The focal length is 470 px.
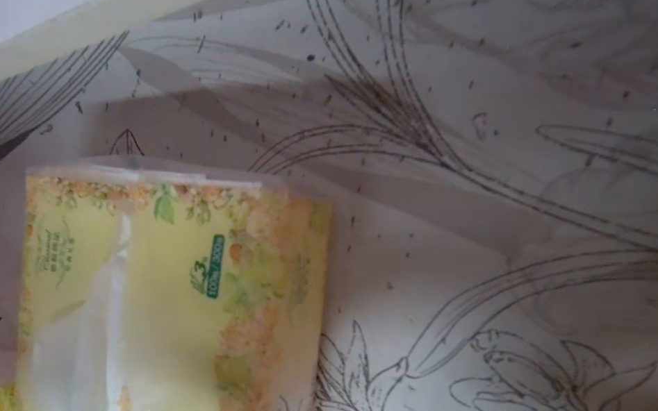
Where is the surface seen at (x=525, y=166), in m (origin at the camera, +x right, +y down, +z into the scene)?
(0.046, -0.008, 0.139)

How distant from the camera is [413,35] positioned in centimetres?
15.0

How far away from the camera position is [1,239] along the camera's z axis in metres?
0.206

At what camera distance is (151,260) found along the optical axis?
0.386ft

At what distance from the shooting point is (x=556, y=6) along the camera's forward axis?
5.52 inches

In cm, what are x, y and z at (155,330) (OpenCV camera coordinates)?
(-4.6, 3.1, 11.6)

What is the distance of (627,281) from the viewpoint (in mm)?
131

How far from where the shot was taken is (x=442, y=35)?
14.8 centimetres

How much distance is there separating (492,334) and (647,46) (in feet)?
0.223

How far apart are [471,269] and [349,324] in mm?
36

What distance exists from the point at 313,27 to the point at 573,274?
0.096m

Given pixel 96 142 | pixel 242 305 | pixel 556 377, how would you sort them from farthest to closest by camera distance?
pixel 96 142 → pixel 556 377 → pixel 242 305

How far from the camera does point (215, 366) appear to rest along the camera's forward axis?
11.2cm

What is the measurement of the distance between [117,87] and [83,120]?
2.3 centimetres

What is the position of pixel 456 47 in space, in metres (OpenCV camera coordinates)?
(0.030, -0.038, 0.146)

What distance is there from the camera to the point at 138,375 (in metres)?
0.116

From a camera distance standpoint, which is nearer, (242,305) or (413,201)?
(242,305)

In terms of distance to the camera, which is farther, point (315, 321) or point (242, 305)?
point (315, 321)

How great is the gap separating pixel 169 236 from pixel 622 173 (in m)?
0.106

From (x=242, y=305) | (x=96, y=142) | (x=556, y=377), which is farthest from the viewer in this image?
(x=96, y=142)

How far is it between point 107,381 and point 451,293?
99 mm

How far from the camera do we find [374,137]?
15.1 cm

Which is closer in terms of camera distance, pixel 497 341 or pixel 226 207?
pixel 226 207
